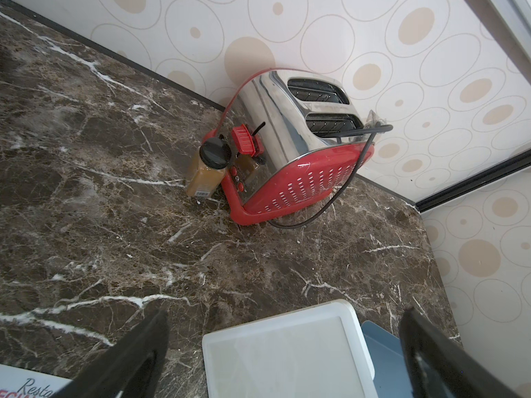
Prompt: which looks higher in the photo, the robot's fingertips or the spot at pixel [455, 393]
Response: The robot's fingertips are higher in the photo.

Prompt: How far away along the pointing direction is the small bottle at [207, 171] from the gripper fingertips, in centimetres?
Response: 24.2 cm from the fingertips.

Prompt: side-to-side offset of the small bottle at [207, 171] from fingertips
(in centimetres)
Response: Close to 10.8 cm left.

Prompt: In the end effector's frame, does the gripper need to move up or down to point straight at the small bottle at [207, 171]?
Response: It's down in the gripper's frame.

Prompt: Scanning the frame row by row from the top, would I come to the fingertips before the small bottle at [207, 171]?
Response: No.

